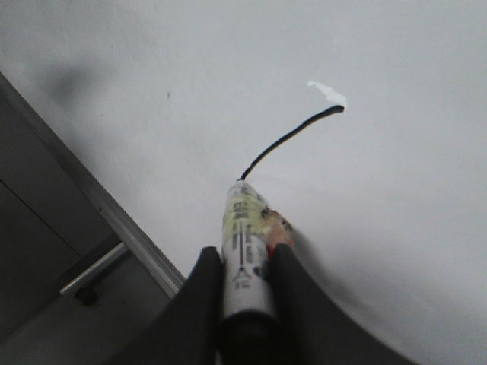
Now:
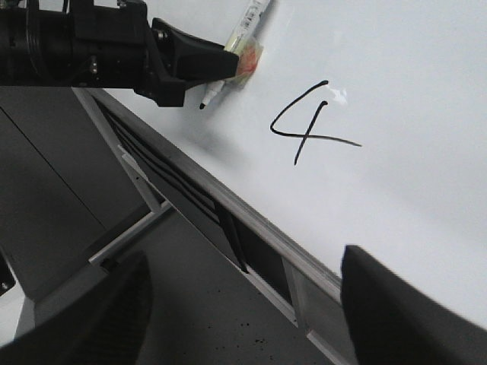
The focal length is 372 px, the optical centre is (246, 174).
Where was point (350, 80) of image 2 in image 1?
[388, 109]
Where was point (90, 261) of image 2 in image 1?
[61, 292]
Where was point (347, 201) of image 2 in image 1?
hidden
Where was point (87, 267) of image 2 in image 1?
[59, 298]
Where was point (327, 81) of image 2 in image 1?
[341, 109]
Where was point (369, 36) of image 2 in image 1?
[430, 21]
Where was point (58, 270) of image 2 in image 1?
[24, 303]
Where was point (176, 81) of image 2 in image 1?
moved
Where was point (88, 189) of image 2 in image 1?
[55, 213]
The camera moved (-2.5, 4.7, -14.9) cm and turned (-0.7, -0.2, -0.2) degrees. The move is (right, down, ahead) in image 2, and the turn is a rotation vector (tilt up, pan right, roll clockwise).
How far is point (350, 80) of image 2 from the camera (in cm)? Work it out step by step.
Match in image 1: (388, 109)
Lens distortion: small
Corrected for the turn = (388, 109) rotated by (0.7, 0.2, 0.2) degrees = (390, 105)
Parallax in x = 390 - 350 = 40 px
Pixels from centre = 390 - 246 = 144 px
Depth = (focal length · move right - pixels from centre · move ahead) / parallax = (372 · (-2.5) - 144 · (-14.9)) / 40 = (-930 - (-2145.6)) / 40 = 1215.6 / 40 = 30.4 cm
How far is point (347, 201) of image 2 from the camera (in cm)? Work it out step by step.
Match in image 1: hidden, so can't triangulate
Depth ≈ 30.6 cm
